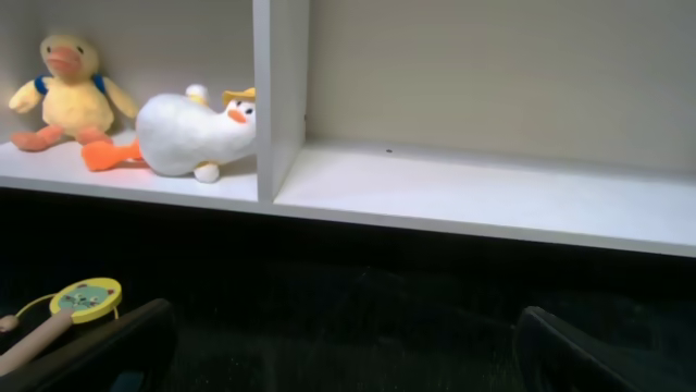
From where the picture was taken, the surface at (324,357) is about 28 cm away.
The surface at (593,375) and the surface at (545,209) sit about 31 cm from each other.
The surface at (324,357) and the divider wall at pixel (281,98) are 22 cm apart.
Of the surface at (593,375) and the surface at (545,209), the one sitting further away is the surface at (545,209).
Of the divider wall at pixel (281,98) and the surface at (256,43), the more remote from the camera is the divider wall at pixel (281,98).
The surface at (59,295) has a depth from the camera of 30 cm.
